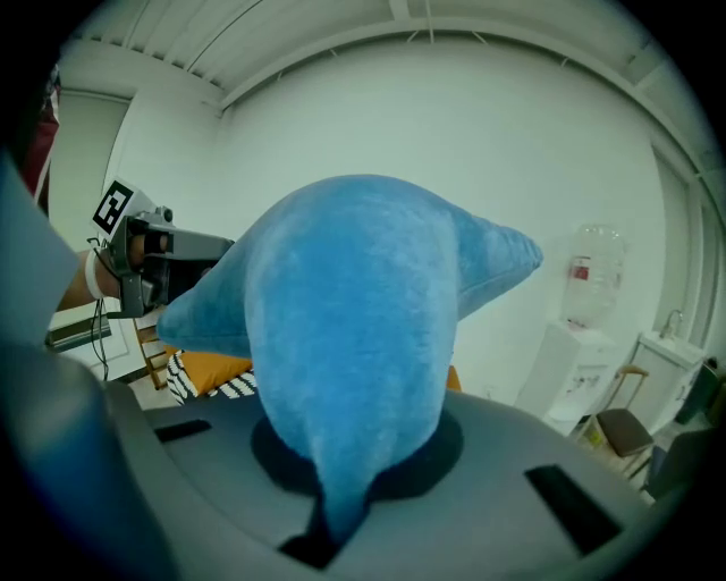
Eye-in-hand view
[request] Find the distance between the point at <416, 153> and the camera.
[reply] 27.3 in
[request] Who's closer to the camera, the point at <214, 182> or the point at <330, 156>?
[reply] the point at <330, 156>
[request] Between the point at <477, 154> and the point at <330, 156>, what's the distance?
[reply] 30.5 in
